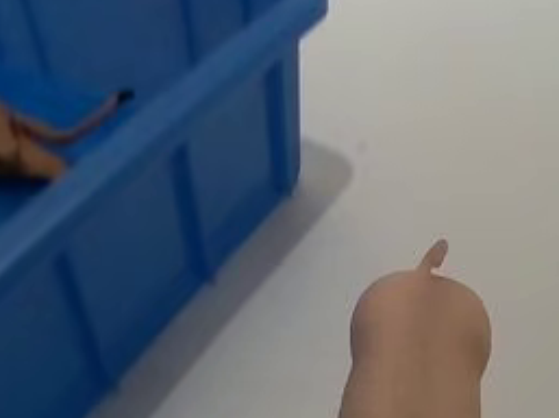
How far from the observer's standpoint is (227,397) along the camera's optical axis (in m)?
0.236

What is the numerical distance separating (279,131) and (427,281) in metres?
0.113

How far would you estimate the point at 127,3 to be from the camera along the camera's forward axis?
30.6 centimetres

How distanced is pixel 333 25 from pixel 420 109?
0.073m

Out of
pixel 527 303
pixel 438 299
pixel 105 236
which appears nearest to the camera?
pixel 438 299

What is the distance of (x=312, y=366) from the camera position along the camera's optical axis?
0.796 feet

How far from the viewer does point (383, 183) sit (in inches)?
11.92

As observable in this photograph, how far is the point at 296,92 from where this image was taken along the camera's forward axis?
10.89 inches

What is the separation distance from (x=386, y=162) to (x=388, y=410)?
165mm

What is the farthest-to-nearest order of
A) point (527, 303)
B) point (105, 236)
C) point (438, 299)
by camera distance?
point (527, 303) > point (105, 236) > point (438, 299)

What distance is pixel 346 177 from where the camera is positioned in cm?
30.7

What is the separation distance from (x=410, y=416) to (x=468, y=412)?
0.043ft

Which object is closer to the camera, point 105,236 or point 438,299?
point 438,299

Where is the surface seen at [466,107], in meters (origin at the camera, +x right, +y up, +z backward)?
(0.074, 0.039, -0.336)

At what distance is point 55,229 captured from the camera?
0.615ft

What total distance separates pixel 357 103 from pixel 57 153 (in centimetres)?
11.3

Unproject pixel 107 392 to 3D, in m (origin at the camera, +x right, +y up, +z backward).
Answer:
(-0.047, -0.051, -0.237)

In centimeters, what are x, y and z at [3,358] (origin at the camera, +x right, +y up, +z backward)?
(-6.0, -3.3, -19.3)

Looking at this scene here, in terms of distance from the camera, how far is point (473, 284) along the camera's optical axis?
0.869ft

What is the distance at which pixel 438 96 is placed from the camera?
34.3cm
